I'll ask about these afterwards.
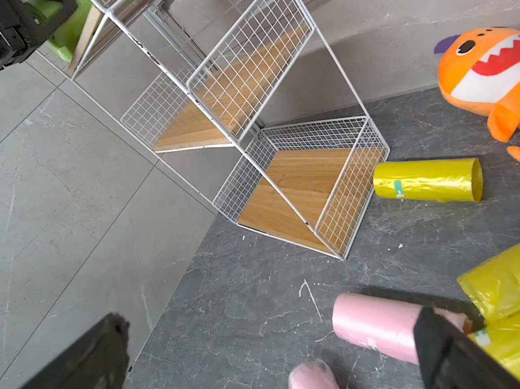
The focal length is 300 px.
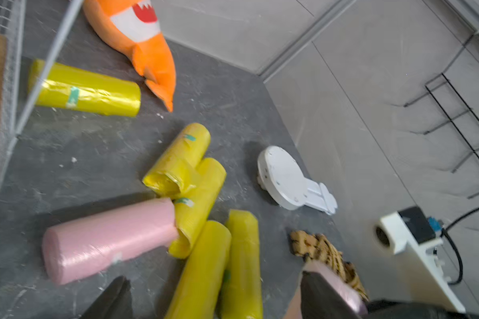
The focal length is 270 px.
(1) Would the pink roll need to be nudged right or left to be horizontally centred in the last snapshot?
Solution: right
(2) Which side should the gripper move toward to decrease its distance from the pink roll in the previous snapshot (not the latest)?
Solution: right
